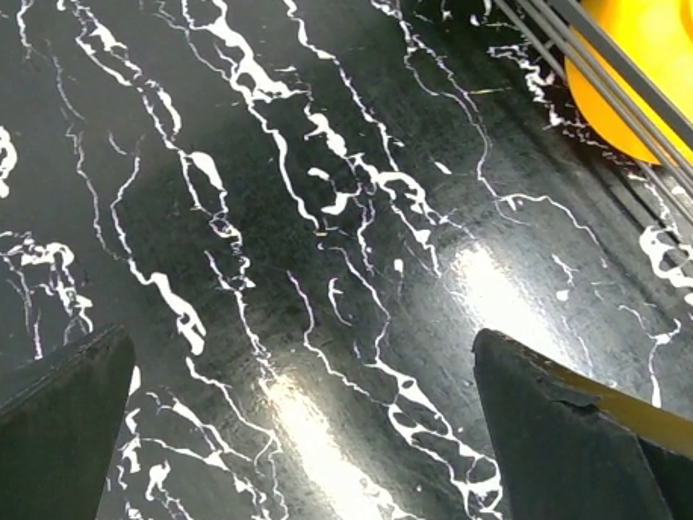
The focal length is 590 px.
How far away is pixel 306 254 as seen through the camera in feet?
1.09

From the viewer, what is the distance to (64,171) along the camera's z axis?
336 millimetres

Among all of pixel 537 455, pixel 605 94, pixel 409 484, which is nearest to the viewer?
pixel 537 455

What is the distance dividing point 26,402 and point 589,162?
314 millimetres

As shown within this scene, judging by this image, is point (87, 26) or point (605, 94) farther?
point (87, 26)

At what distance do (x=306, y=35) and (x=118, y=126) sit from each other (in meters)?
0.12

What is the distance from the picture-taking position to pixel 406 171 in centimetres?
33.3

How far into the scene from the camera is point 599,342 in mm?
327

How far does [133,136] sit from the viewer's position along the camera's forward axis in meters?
0.34

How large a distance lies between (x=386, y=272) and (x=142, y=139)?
0.16 metres

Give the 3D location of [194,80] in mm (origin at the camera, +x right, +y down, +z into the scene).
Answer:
(-88, -104, 337)

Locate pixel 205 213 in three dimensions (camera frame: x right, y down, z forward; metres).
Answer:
(-0.081, -0.026, 0.334)

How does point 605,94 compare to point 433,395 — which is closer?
point 605,94

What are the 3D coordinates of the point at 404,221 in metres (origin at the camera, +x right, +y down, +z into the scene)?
(0.032, -0.021, 0.331)

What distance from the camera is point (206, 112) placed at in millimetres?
336

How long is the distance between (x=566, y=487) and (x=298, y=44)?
0.29 meters

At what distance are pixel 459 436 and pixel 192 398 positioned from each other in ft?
0.49

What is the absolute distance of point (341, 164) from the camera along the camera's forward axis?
0.33 metres

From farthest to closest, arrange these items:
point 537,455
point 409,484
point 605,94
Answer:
point 409,484
point 605,94
point 537,455

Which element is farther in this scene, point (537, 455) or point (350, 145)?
point (350, 145)

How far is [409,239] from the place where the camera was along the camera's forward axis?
1.086 ft

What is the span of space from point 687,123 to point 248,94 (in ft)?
0.72

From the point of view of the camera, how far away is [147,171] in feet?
1.10
